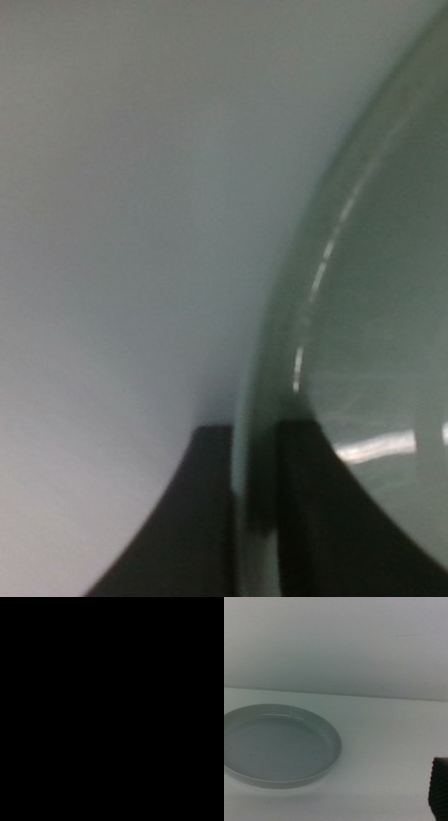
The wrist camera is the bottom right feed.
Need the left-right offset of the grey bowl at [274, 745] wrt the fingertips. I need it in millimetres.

51 millimetres left

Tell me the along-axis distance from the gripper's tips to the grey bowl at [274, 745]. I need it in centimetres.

28.7 centimetres

